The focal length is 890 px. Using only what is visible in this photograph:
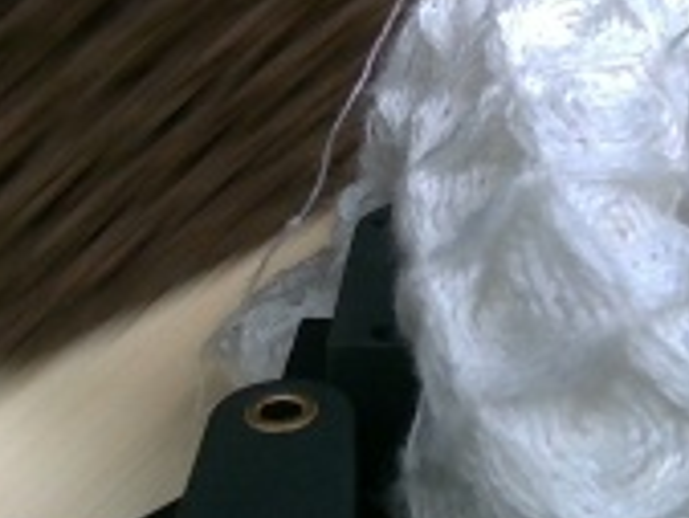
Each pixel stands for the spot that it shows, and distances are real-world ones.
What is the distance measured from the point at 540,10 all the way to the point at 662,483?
4.2cm

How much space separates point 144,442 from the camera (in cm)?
16.5

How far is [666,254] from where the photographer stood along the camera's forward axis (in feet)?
0.23

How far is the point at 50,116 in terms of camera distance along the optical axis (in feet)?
0.43

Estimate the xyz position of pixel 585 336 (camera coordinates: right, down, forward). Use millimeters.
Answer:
(19, 6, 67)

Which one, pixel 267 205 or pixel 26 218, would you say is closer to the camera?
pixel 26 218

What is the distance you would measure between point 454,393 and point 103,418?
4.38 inches

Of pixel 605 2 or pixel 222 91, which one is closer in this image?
pixel 605 2

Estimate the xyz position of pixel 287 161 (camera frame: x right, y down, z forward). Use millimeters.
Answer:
(-10, -18, 162)

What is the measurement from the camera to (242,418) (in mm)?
73

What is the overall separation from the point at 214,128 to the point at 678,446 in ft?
0.33

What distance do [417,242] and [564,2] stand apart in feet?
0.08

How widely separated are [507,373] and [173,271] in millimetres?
110

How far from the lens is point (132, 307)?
6.82 inches

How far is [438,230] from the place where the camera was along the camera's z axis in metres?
0.08

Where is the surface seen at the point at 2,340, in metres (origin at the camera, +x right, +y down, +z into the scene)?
(-0.059, 0.014, 0.163)

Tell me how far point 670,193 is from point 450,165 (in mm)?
19

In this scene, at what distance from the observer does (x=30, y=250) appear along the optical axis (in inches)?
5.92

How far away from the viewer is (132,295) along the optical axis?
17.0cm

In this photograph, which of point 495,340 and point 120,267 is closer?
point 495,340

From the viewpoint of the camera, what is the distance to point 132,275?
0.17 meters

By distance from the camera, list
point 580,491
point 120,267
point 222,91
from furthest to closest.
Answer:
point 120,267 > point 222,91 > point 580,491

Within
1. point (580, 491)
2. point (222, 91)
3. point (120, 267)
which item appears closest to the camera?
point (580, 491)
